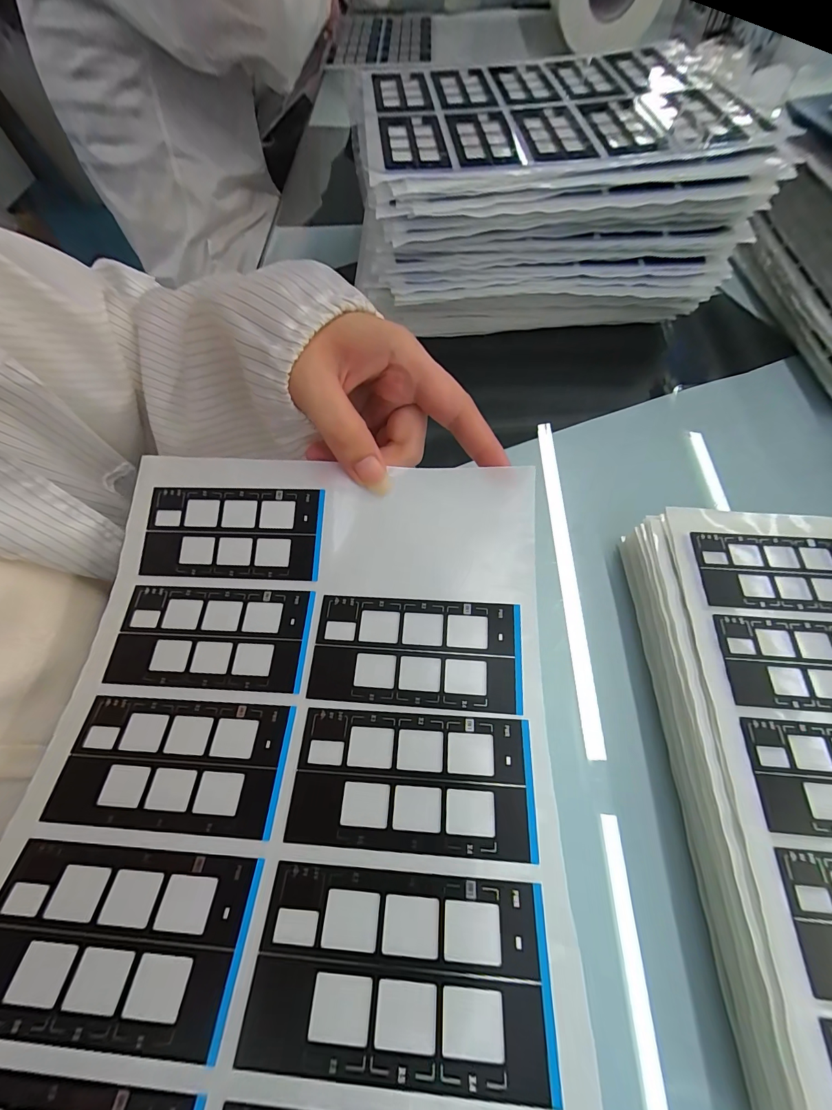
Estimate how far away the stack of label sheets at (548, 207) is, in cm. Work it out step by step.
Edges: (363, 199), (794, 171)
True size ≈ 37.9 cm
Apparent size = √((794 - 363)² + (199 - 171)²) = 432 px
Focal length ≈ 390 px
Distance = focal length × true size / apparent size = 390 × 37.9 / 432 = 34.2 cm
